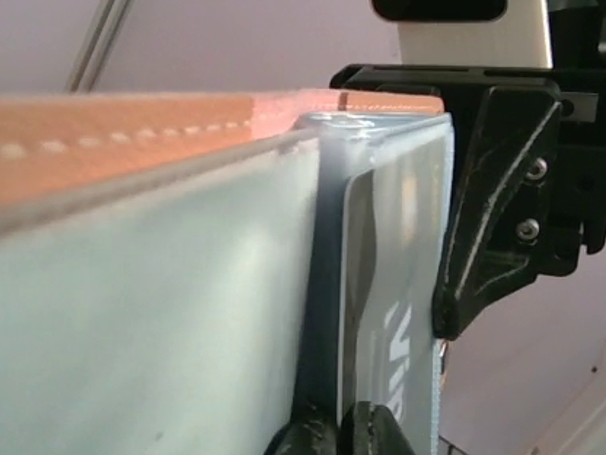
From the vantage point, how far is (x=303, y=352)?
0.09m

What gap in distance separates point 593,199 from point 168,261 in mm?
168

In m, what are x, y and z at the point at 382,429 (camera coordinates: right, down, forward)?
(0.011, 0.029, 0.080)

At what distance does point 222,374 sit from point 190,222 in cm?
2.1

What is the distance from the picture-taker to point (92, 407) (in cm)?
5.8

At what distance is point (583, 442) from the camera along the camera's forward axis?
0.44m

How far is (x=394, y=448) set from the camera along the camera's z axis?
0.07 metres

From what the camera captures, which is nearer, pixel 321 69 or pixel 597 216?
pixel 597 216

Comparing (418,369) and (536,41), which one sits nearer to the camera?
(418,369)

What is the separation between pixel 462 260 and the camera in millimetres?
131

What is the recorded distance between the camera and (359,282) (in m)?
0.09

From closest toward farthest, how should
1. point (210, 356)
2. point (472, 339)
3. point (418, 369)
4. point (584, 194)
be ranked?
point (210, 356) < point (418, 369) < point (584, 194) < point (472, 339)

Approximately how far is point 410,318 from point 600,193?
111 mm

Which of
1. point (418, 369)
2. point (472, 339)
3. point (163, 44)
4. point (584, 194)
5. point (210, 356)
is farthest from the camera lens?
point (163, 44)

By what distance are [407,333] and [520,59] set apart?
0.366 feet

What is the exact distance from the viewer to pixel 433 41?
7.20 inches

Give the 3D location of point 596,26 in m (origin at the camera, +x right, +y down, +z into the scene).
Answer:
(0.133, -0.091, 0.249)

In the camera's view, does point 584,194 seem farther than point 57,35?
No

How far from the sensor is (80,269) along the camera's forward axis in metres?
0.06

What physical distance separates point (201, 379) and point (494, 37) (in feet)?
0.49

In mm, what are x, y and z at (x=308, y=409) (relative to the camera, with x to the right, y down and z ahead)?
(1, 29, 91)

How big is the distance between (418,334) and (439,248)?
0.02m

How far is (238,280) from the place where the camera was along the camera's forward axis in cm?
7.7
